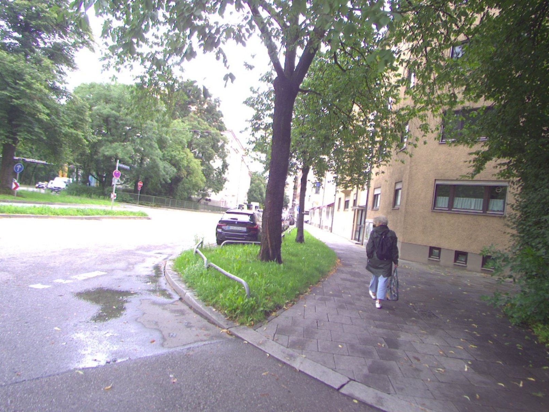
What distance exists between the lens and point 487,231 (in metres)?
12.5

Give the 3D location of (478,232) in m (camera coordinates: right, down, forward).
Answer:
(7.79, 0.99, 12.65)

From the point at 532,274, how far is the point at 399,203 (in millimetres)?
10777

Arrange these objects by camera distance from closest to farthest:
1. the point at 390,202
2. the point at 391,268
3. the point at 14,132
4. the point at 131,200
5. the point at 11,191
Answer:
the point at 391,268 → the point at 390,202 → the point at 14,132 → the point at 11,191 → the point at 131,200

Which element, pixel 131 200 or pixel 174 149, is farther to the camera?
pixel 174 149

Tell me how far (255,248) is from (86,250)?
4390 millimetres

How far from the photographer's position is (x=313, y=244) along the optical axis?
15.1 metres

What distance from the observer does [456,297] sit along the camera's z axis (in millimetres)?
7597

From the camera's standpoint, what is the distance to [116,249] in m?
9.18

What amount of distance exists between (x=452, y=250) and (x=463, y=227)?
982mm

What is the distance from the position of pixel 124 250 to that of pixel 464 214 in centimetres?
1220

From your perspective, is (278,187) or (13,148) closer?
(278,187)

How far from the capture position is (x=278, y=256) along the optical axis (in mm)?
8187

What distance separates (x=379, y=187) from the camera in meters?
19.8

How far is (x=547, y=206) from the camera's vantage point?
5799mm

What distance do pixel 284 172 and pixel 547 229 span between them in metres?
5.19

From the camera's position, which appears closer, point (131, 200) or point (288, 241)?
point (288, 241)

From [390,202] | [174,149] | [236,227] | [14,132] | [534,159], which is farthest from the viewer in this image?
[174,149]

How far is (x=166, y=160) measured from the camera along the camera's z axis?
48960 mm

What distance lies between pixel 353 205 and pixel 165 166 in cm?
3119

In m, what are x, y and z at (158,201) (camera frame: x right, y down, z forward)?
(-17.53, -0.60, 52.03)

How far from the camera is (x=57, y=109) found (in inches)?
983

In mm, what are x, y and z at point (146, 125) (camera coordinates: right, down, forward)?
(-4261, -2560, 11498)
